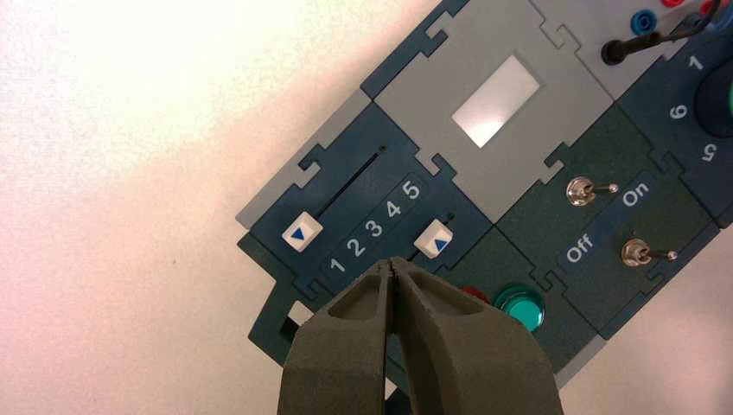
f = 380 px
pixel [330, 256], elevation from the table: 9cm
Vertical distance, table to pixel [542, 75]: 8cm
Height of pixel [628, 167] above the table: 9cm
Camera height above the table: 29cm
